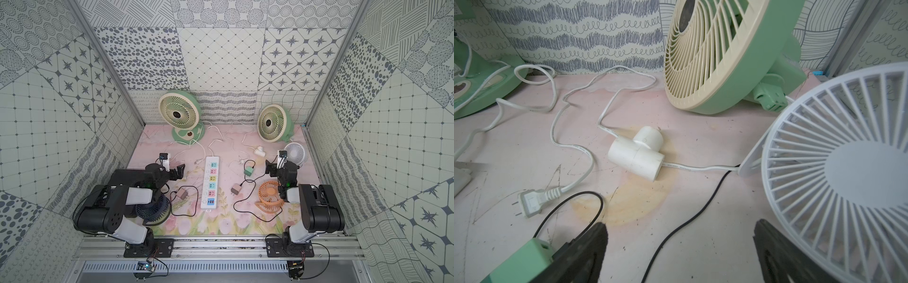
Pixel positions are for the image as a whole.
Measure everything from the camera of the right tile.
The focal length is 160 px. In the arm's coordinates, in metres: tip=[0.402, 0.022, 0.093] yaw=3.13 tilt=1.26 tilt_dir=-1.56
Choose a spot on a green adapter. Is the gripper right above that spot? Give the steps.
Green adapter: at (525, 259)
Where the gripper would land: (683, 258)
Offset right in the image: about -0.134 m
Offset up in the image: about -0.005 m
Image right, in the arm's axes = (cos(yaw), sin(yaw)) = (cos(3.13), sin(3.13)) = (-1.000, 0.012)
Image up, in the arm's axes = (-sin(yaw), cos(yaw)) = (-0.012, -1.000)
Move = offset right * image right + offset up * image up = -0.134 * (-1.000, 0.012) + (-0.005) * (-0.012, -1.000) = (0.134, 0.003) m
Goal = tip + move = (0.402, 0.022) + (0.134, 0.003) = (0.536, 0.025) m
Distance to move = sqrt(0.134^2 + 0.003^2) = 0.134 m
Lined up (within 0.02 m)? 0.134 >= 0.02, so no
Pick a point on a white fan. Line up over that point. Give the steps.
White fan: at (837, 171)
Where the gripper would land: (683, 258)
Offset right in the image: about 0.107 m
Offset up in the image: about 0.031 m
Image right, in the arm's axes = (cos(yaw), sin(yaw)) = (cos(3.13), sin(3.13)) = (-1.000, 0.012)
Image up, in the arm's axes = (-sin(yaw), cos(yaw)) = (-0.012, -1.000)
Move = offset right * image right + offset up * image up = 0.107 * (-1.000, 0.012) + 0.031 * (-0.012, -1.000) = (-0.107, -0.030) m
Goal = tip + move = (0.402, 0.022) + (-0.107, -0.030) = (0.295, -0.008) m
Distance to move = sqrt((-0.107)^2 + (-0.030)^2) = 0.111 m
Already lined up (within 0.02 m)? 0.111 >= 0.02, so no
